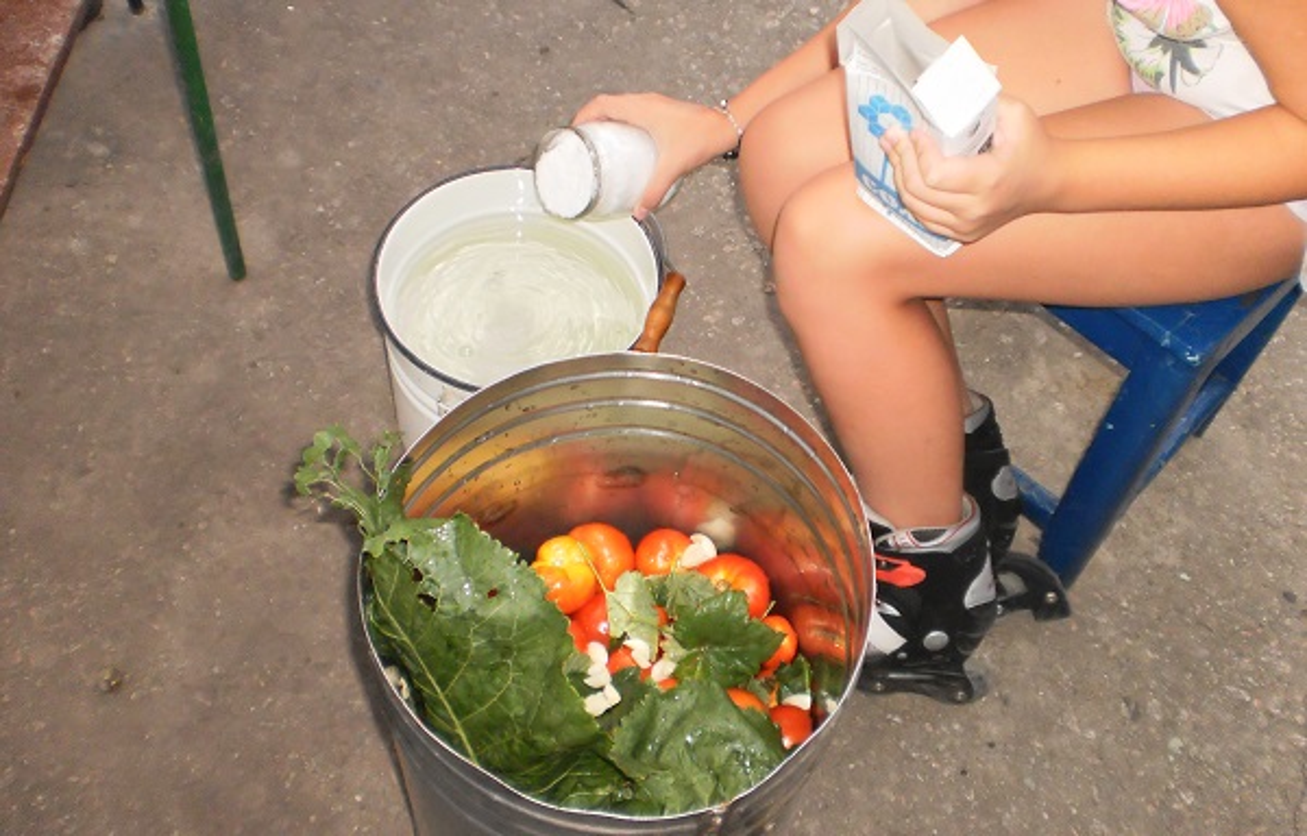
Q: distance between the salt container at (593, 168) and the surface at (282, 384)?
A. 1.1 ft
B. 1.9 ft

B. 1.9 ft

Compute the depth of the salt container in camera coordinates.
A. 9.1 ft
B. 5.7 ft

B. 5.7 ft

Quick one: depth of the surface at (20, 244)?
A. 7.3 ft
B. 12.6 ft

A. 7.3 ft

Find the distance between the surface at (613, 142) and the camera.
A. 12.1 ft
B. 5.7 ft

B. 5.7 ft

How far away from the viewer does the surface at (282, 384) sit?
A. 7.1 ft
B. 21.8 ft
C. 12.4 ft
D. 4.0 ft

A. 7.1 ft

